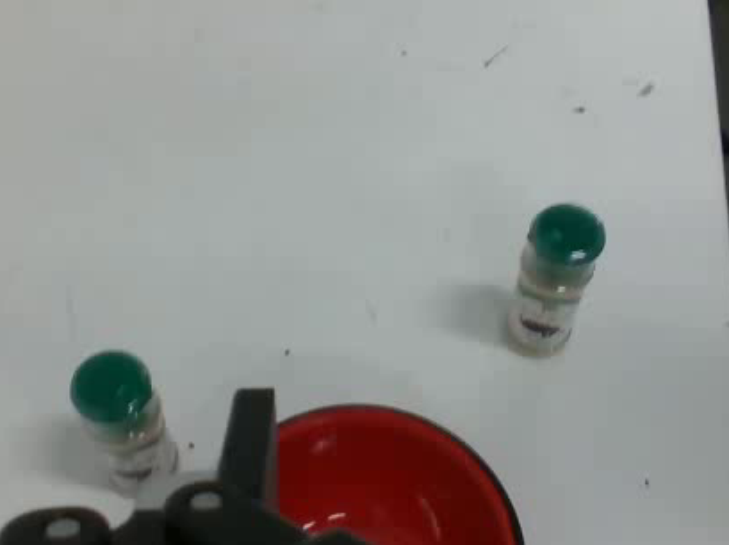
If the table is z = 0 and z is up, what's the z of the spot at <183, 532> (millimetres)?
420 mm
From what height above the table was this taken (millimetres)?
548 mm
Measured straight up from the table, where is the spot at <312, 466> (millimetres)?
38 mm
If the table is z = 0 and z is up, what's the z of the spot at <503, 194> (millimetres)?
0 mm
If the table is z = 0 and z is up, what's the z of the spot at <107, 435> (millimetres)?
85 mm
